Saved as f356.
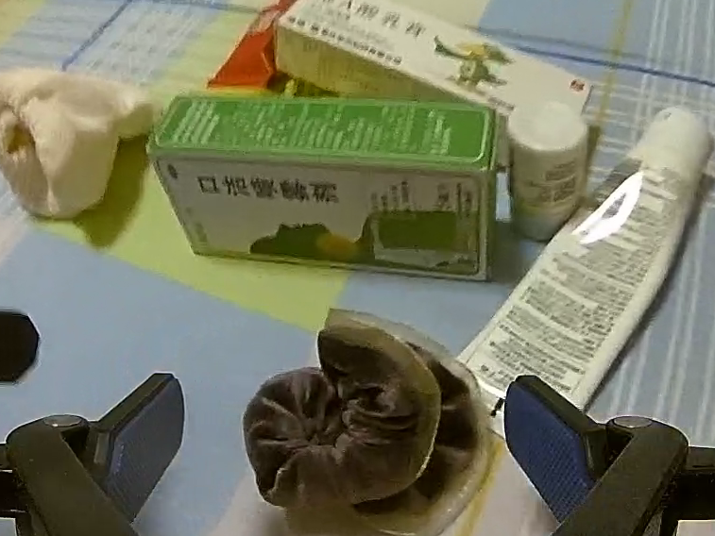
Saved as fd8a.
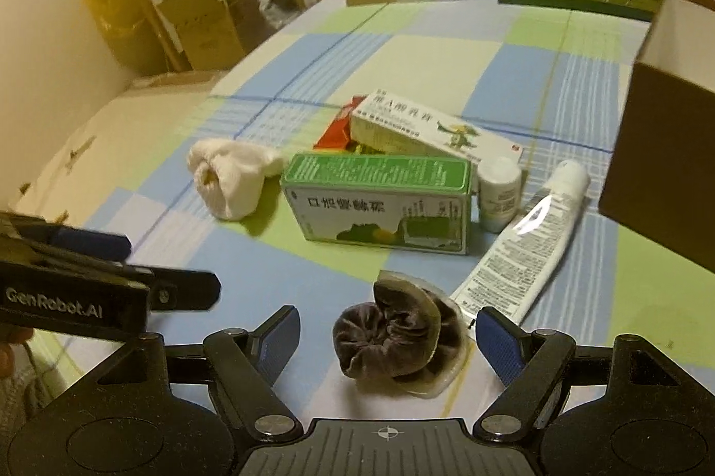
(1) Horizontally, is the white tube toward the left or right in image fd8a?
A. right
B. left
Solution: A
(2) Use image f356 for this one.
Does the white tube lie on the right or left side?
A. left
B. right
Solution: B
